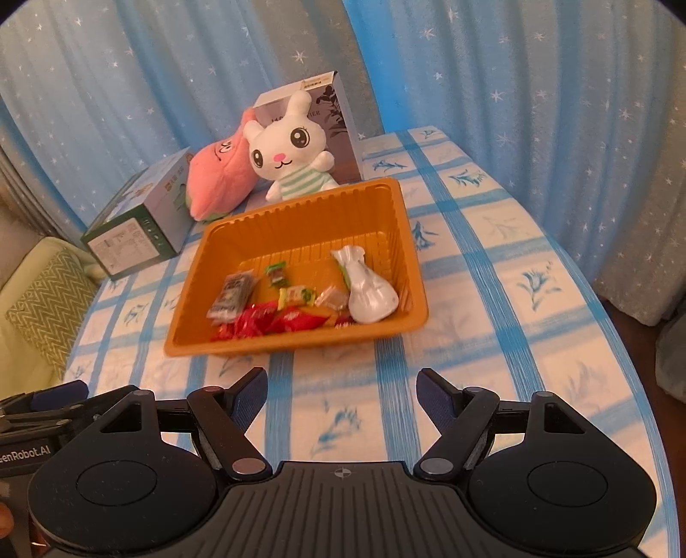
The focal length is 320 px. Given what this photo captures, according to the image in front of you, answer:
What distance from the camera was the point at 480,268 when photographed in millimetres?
340

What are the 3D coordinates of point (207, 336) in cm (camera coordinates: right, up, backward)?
(-16.0, -4.7, -35.5)

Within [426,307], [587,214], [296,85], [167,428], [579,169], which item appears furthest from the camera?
[587,214]

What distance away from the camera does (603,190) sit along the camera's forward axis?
0.621 m

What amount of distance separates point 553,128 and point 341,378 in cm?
66.0

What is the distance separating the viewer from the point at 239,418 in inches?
3.79

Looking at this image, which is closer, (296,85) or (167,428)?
(167,428)

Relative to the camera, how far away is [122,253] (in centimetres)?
51.8

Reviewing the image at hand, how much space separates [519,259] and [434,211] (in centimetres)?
14.1

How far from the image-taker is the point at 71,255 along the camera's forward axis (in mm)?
989

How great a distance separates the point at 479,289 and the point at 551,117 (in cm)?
49.5

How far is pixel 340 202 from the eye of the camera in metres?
0.389

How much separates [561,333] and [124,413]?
1.099ft

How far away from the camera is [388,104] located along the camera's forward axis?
61.6cm

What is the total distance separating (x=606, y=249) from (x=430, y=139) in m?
0.730

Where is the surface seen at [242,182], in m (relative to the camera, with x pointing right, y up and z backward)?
(-0.182, 0.207, -0.535)

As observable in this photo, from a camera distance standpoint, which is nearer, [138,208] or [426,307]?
[426,307]

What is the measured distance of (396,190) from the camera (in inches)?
13.94

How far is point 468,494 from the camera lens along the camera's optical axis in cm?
4.8

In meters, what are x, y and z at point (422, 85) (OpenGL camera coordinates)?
(0.173, 0.455, -0.565)

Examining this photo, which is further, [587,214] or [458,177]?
[587,214]

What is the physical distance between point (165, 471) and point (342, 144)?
50.8 centimetres

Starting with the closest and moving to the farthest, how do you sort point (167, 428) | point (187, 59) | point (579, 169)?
point (167, 428) → point (187, 59) → point (579, 169)
